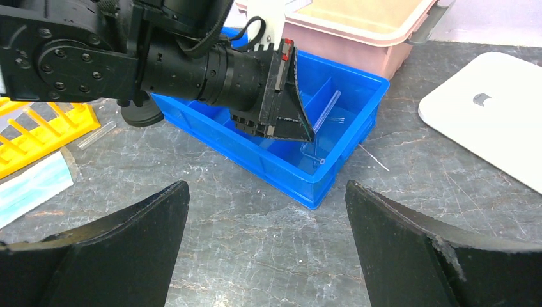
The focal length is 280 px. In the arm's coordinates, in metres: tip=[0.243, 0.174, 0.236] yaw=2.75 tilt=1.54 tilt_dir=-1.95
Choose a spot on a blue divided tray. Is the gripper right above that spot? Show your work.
Blue divided tray: pixel (281, 161)
Going straight down, the gripper lands at: (297, 282)
Error right in the image: about -0.006 m
Error up in the image: about 0.117 m
Image right, in the arm's axes = (cos(yaw), sin(yaw)) = (cos(2.75), sin(2.75)) = (-0.924, 0.382)
Image up, in the arm's axes = (-sin(yaw), cos(yaw)) = (-0.382, -0.924)
Move = error right * image right + error up * image up = -0.006 * (-0.924, 0.382) + 0.117 * (-0.382, -0.924) = (-0.039, -0.110) m
Goal = tip + move = (0.243, 0.174) + (-0.039, -0.110) = (0.204, 0.064) m
Distance to move = sqrt((-0.039)^2 + (-0.110)^2) = 0.117 m
Lined up (within 0.02 m)? 0.117 >= 0.02, so no
